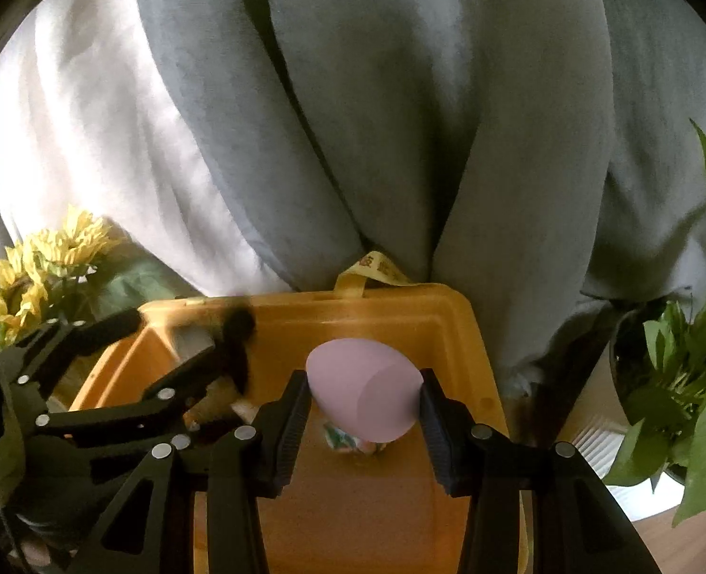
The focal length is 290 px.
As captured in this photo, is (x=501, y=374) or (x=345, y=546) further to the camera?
(x=501, y=374)

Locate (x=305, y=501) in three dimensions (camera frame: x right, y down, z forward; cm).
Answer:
(-4.1, 17.7, 19.4)

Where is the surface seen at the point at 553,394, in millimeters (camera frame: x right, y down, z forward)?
(209, 110, 238)

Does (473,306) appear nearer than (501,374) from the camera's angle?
Yes

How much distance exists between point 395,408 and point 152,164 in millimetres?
279

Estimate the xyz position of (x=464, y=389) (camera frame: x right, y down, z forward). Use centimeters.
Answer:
(5.8, 5.3, 13.9)

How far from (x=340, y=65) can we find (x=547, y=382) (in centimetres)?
32.3

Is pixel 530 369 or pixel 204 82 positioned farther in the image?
pixel 530 369

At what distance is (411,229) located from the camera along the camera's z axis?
0.20 metres

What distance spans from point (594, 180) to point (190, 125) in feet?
0.80

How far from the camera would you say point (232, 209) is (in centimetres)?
27.8

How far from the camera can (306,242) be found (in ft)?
0.67

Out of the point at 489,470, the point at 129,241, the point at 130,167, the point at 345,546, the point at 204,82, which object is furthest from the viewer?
the point at 129,241

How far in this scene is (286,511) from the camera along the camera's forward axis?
0.614 ft

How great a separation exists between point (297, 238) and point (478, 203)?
12.2 centimetres

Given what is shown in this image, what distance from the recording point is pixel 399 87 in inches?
5.51

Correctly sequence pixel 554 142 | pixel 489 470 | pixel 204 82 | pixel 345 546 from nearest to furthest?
pixel 489 470 < pixel 554 142 < pixel 204 82 < pixel 345 546

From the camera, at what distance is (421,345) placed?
0.21 metres

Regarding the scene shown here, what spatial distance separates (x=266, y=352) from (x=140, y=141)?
0.23 m

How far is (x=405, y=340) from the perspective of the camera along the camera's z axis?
0.680ft

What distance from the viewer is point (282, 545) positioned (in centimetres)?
16.2

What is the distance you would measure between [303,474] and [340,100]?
27.9 centimetres

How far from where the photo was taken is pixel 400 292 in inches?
7.82
